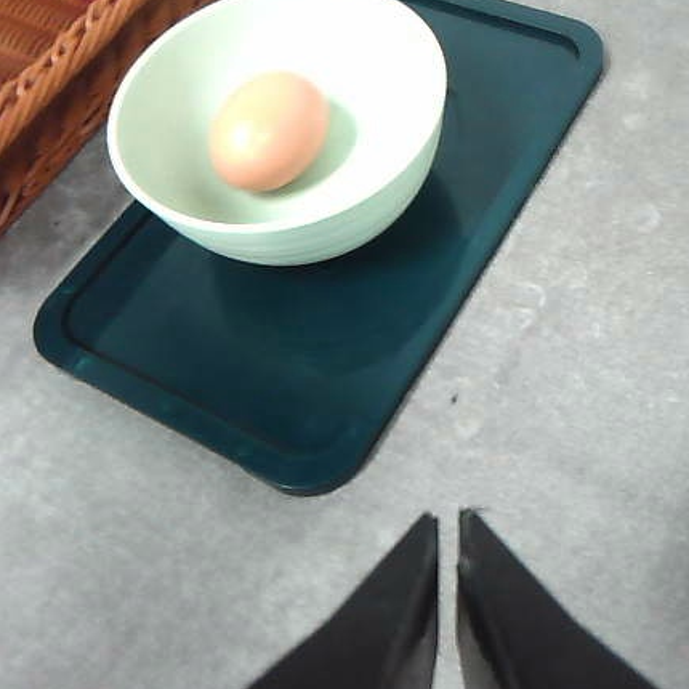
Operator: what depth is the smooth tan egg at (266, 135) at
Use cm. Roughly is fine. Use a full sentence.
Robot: From where the picture was taken, the smooth tan egg at (266, 135) is about 30 centimeters away.
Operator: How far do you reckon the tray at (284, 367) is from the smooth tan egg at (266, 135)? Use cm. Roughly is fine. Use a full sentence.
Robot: The smooth tan egg at (266, 135) lies at a distance from the tray at (284, 367) of about 10 centimeters.
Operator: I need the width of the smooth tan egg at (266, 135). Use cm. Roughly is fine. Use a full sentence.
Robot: The real width of the smooth tan egg at (266, 135) is roughly 5 centimeters.
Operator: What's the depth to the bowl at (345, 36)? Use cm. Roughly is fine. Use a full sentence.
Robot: The bowl at (345, 36) lies at roughly 32 centimeters from the camera.
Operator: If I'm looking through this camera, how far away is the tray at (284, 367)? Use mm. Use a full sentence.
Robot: The range from the camera to the tray at (284, 367) is 295 millimeters.
